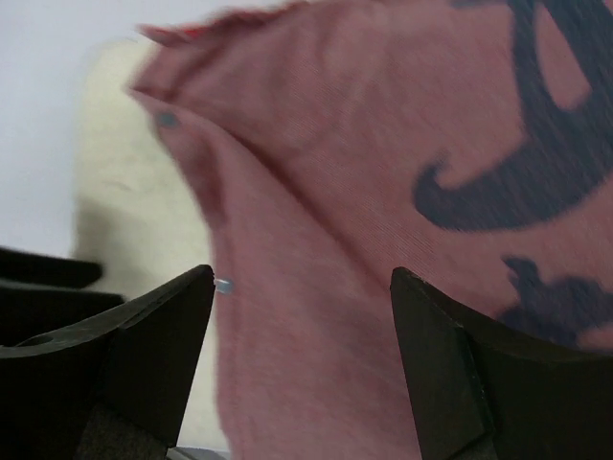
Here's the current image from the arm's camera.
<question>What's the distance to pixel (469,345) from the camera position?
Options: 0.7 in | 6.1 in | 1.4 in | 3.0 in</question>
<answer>3.0 in</answer>
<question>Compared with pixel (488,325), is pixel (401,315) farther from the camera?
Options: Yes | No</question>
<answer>Yes</answer>
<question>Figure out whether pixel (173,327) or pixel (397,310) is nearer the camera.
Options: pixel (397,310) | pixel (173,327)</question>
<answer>pixel (173,327)</answer>
